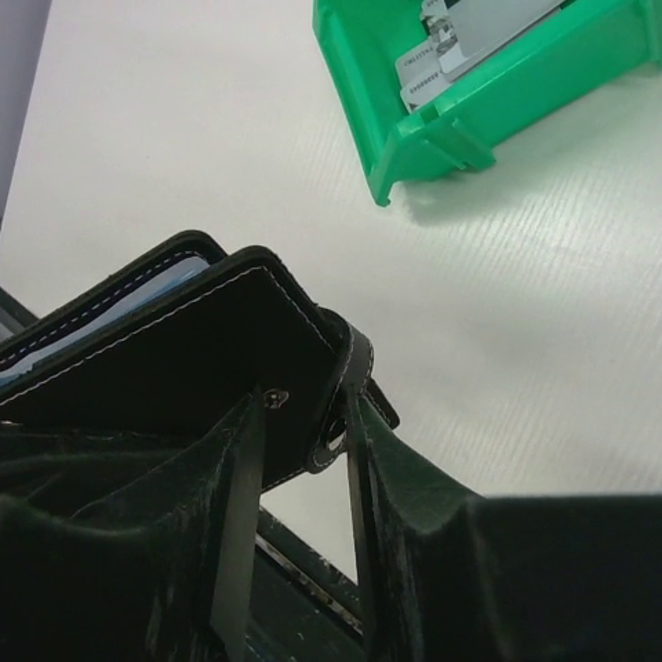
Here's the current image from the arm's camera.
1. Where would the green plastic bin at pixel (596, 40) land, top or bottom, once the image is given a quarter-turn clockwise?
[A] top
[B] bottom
B
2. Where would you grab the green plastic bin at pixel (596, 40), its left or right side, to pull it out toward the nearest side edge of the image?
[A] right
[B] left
A
